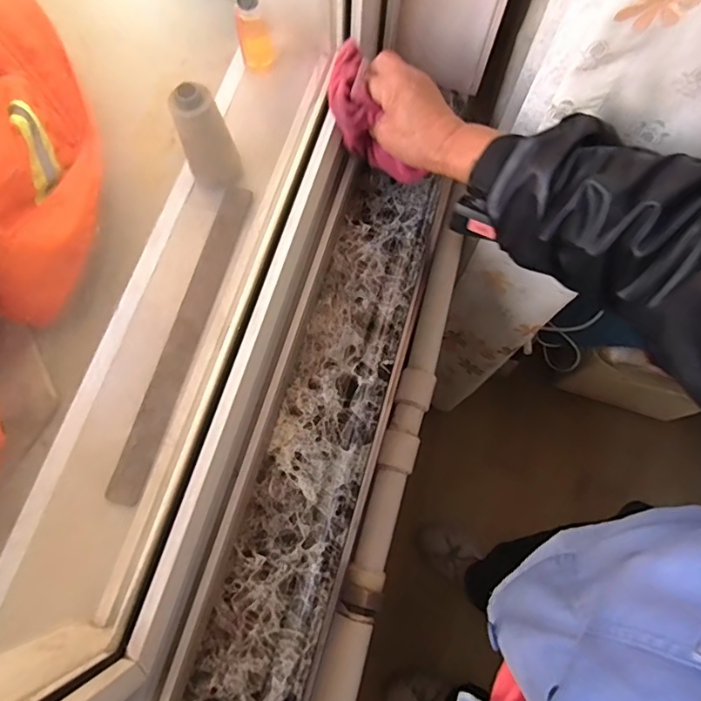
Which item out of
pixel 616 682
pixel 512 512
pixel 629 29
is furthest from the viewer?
pixel 512 512

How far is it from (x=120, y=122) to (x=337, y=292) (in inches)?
14.89

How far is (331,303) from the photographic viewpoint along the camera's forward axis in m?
0.515

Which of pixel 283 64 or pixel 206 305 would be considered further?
pixel 283 64

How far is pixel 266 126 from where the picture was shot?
2.218ft

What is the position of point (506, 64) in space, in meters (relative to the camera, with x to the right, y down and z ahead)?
(0.182, -0.334, 0.604)

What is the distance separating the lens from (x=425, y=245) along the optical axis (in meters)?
0.547

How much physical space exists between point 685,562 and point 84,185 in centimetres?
58.1

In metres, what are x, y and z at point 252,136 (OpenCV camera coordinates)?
(-0.128, -0.281, 0.682)

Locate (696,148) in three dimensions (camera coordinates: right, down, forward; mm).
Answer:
(282, -165, 424)

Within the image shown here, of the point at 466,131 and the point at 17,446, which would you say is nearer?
the point at 466,131

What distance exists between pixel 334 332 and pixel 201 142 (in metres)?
0.224

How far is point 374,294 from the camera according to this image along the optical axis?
1.715 ft

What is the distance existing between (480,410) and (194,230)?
97.0 cm

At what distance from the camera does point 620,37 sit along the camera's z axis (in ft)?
1.165

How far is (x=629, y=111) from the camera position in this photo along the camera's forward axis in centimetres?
41.6

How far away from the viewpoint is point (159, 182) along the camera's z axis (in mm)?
656

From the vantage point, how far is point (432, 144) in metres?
0.439

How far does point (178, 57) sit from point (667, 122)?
593 millimetres

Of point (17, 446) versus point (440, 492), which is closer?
point (17, 446)

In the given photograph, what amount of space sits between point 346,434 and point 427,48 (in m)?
0.418

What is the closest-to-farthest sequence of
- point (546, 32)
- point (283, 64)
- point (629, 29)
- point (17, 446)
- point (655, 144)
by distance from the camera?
1. point (629, 29)
2. point (655, 144)
3. point (546, 32)
4. point (17, 446)
5. point (283, 64)

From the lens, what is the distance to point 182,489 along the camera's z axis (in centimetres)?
39.8
